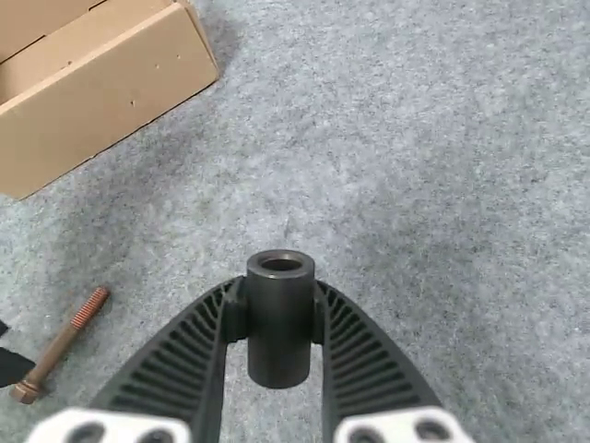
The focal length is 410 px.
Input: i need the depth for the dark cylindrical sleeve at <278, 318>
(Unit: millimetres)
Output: Estimated at 120 mm.
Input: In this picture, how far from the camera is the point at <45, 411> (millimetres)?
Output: Roughly 242 mm from the viewpoint.
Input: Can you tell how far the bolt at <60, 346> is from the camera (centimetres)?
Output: Roughly 24.8 cm.
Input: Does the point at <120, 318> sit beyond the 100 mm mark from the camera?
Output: yes
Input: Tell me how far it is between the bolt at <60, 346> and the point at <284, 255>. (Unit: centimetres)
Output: Estimated: 18.9 cm.
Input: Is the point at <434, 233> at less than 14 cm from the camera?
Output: no
